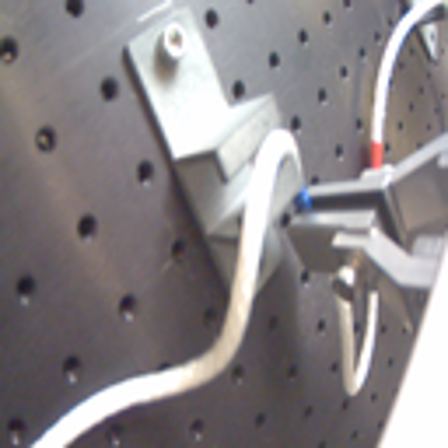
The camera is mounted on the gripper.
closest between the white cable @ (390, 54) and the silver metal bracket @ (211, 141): the silver metal bracket
